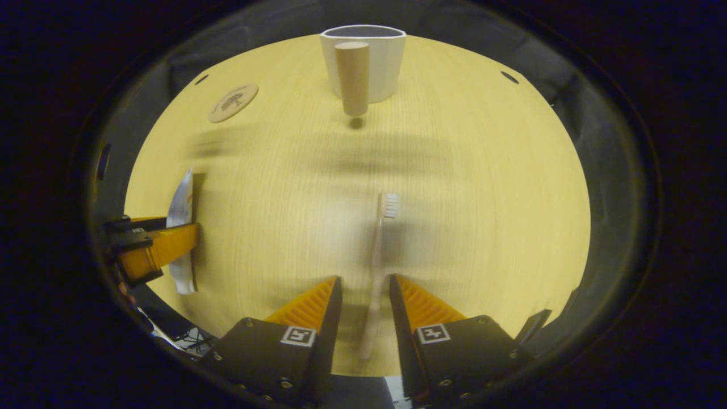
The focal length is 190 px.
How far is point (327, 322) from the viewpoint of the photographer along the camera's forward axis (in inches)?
3.44

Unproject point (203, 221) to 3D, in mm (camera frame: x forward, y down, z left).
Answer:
(154, -1, 173)

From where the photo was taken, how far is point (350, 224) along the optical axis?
15.2 centimetres

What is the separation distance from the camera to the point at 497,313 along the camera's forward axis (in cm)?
14.0

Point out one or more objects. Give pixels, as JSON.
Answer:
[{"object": "cup", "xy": [372, 65]}, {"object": "toothbrush", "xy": [379, 250]}]

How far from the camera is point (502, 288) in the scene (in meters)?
0.14

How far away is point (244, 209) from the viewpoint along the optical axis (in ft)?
0.50

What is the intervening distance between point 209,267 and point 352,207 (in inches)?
6.80

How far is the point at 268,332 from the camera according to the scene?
64 millimetres

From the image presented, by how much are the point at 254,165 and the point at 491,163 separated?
24.8 centimetres

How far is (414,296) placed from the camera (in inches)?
4.24

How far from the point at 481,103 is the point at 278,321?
13.78 inches

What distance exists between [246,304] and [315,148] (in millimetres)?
186

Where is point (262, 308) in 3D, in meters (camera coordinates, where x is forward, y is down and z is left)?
(0.144, 0.094, 0.093)

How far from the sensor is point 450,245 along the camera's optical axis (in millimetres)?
147
